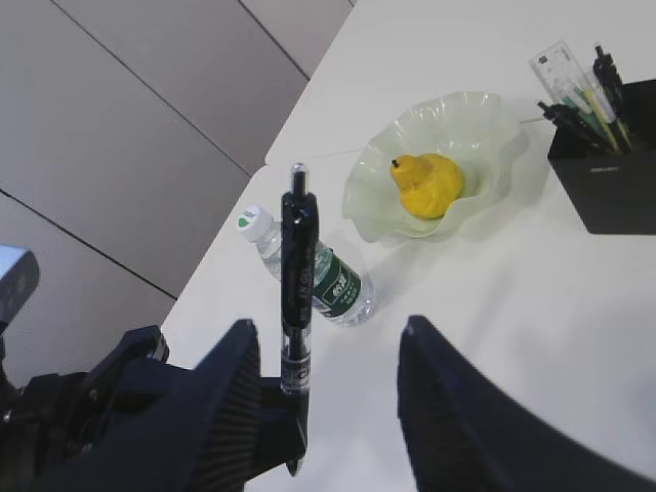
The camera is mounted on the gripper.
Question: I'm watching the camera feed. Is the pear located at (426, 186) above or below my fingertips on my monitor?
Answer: above

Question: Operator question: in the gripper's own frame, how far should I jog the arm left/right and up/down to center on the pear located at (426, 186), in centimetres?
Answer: right by 11.8 cm / down by 11.3 cm

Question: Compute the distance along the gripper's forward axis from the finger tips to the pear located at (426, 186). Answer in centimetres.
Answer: 41.1 cm

